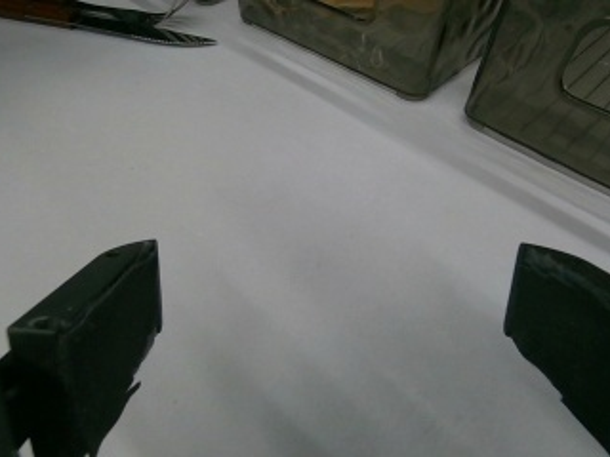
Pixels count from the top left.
Compute the norm of the vector from the point at (130,202) to the point at (235,155). Use inches. Leave out the unit. 2.1
farther from camera: the point at (222,250) than the point at (235,155)? no
Check which of the point at (334,210) and the point at (414,46) is farther from the camera. point at (414,46)
